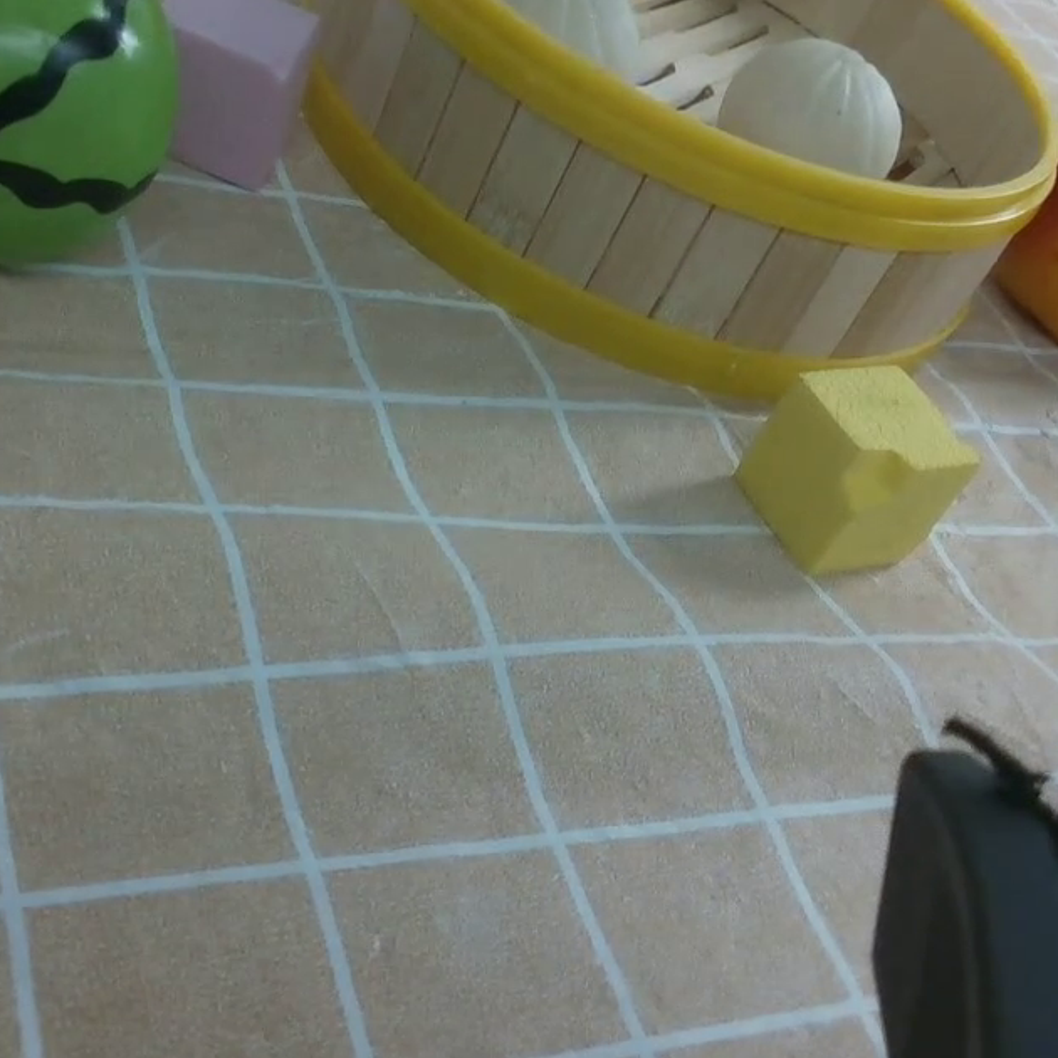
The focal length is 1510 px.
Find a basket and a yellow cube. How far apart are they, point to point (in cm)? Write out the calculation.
Basket: at (728, 264), depth ≈ 37.2 cm
Yellow cube: at (855, 474), depth ≈ 34.4 cm
Offset across the image ≈ 5.7 cm
Depth offset = 37.2 - 34.4 = 2.8 cm
Total distance = sqrt(offset across the image^2 + depth offset^2) = sqrt(5.7^2 + 2.8^2) = 6.4 cm
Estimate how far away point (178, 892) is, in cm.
24.3
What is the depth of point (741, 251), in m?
0.368
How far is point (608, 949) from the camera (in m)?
0.268
